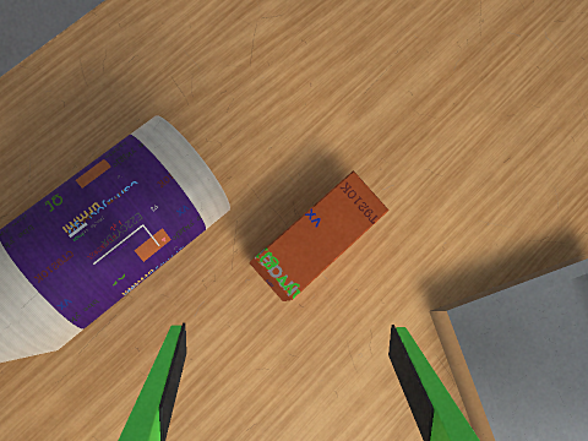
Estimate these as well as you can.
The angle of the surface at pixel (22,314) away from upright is 66 degrees.
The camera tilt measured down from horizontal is 75 degrees.
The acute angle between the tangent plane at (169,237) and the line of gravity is 35 degrees.
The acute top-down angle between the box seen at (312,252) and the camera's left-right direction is 42 degrees.
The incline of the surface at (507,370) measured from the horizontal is 0 degrees.
